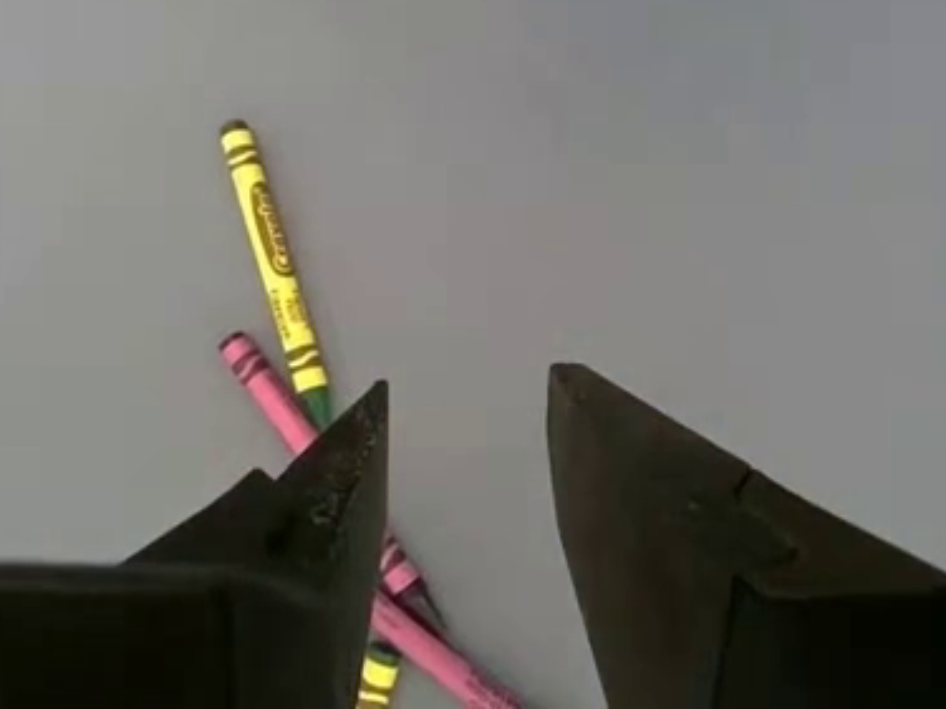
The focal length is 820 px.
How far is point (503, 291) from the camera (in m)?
0.22
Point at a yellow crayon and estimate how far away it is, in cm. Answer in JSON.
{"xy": [268, 240], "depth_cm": 22.4}
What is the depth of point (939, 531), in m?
0.20
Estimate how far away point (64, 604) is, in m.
0.04
